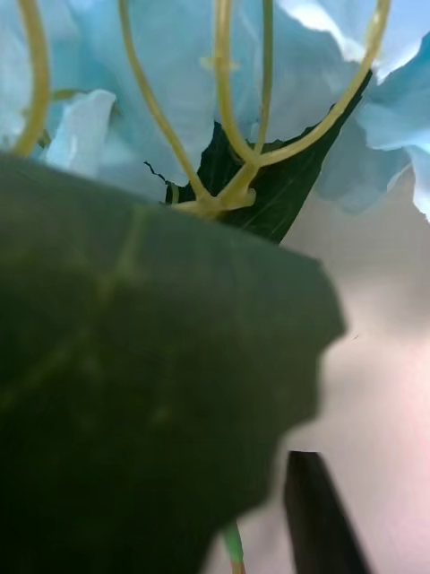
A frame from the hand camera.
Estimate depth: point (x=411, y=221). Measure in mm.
Estimated at 118 millimetres.

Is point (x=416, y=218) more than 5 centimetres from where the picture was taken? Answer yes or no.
yes

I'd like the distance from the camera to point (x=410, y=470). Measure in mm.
It's 112 millimetres away.

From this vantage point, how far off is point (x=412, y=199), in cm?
Looks like 11.9 centimetres.

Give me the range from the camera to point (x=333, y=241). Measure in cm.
The camera is 11.7 centimetres from point (x=333, y=241).

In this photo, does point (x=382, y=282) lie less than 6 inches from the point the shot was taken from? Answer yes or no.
yes

